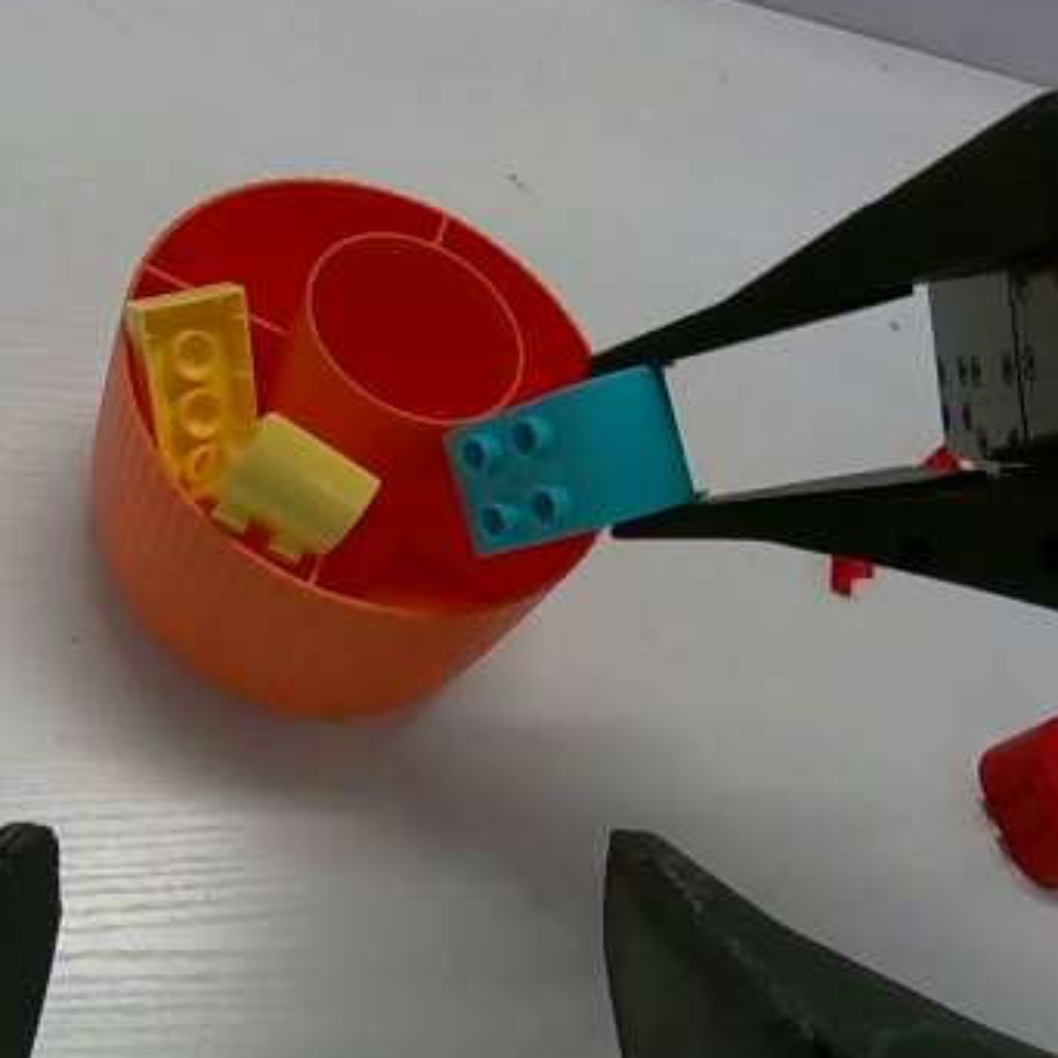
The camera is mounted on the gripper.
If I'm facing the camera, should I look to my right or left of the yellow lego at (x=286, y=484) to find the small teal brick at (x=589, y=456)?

Left.

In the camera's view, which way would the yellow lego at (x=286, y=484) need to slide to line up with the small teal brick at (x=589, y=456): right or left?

Right.

